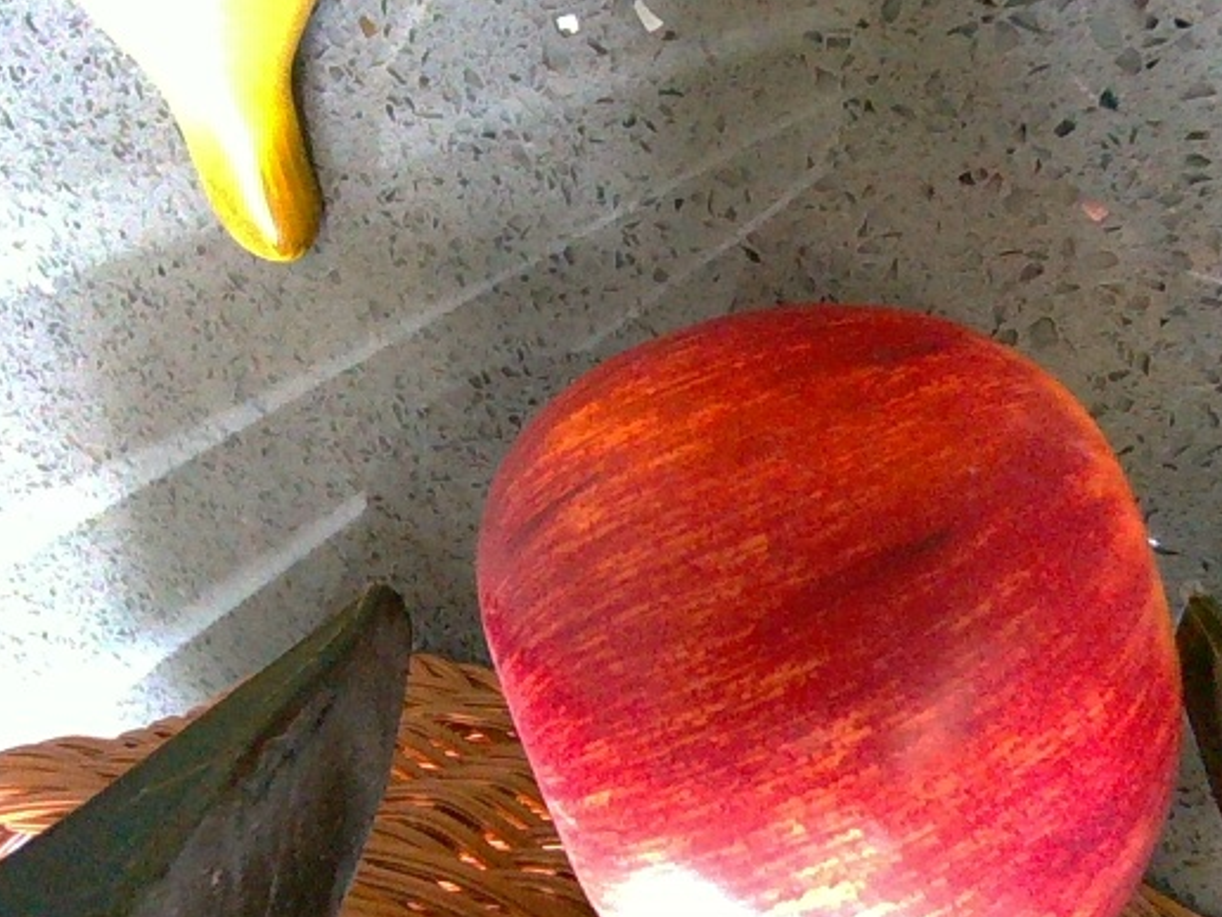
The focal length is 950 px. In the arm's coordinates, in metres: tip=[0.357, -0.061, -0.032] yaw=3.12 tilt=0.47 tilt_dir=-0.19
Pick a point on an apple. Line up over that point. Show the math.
Apple: at (827, 621)
Going straight down, the gripper lands at: (779, 621)
Offset right in the picture: about 0.011 m
Offset up in the picture: about 0.018 m
Picture right, in the arm's axes = (cos(yaw), sin(yaw)) = (cos(3.12), sin(3.12)) = (-1.000, 0.022)
Picture up, in the arm's axes = (-sin(yaw), cos(yaw)) = (-0.022, -1.000)
Move = offset right * picture right + offset up * picture up = 0.011 * (-1.000, 0.022) + 0.018 * (-0.022, -1.000) = (-0.011, -0.018) m
Target = tip + move = (0.357, -0.061) + (-0.011, -0.018) = (0.346, -0.079) m
Distance to move = sqrt((-0.011)^2 + (-0.018)^2) = 0.021 m
Lined up to begin with (within 0.02 m)? 0.021 >= 0.02, so no
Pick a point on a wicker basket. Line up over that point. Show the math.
Wicker basket: at (465, 887)
Going straight down, the gripper lands at: (779, 621)
Offset right in the picture: about -0.033 m
Offset up in the picture: about -0.041 m
Picture right, in the arm's axes = (cos(yaw), sin(yaw)) = (cos(3.12), sin(3.12)) = (-1.000, 0.022)
Picture up, in the arm's axes = (-sin(yaw), cos(yaw)) = (-0.022, -1.000)
Move = offset right * picture right + offset up * picture up = -0.033 * (-1.000, 0.022) + (-0.041) * (-0.022, -1.000) = (0.034, 0.040) m
Target = tip + move = (0.357, -0.061) + (0.034, 0.040) = (0.391, -0.021) m
Distance to move = sqrt(0.034^2 + 0.040^2) = 0.052 m
Lined up to begin with (within 0.02 m)? 0.052 >= 0.02, so no
